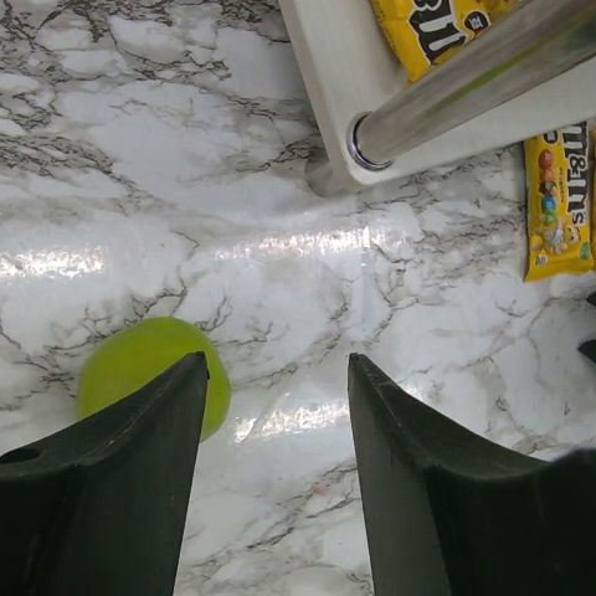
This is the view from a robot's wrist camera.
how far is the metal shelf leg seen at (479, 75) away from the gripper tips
12.3 centimetres
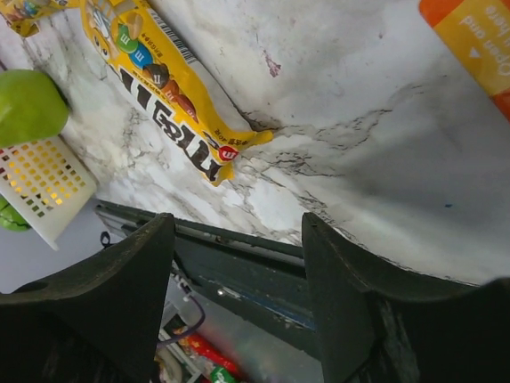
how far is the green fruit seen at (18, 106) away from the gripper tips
29.8 centimetres
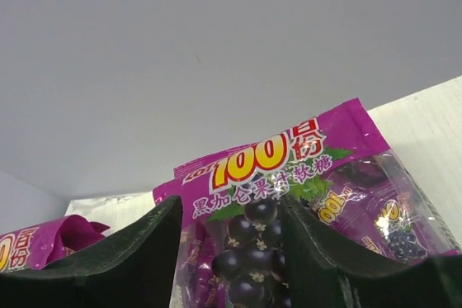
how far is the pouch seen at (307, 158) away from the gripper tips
4.3 centimetres
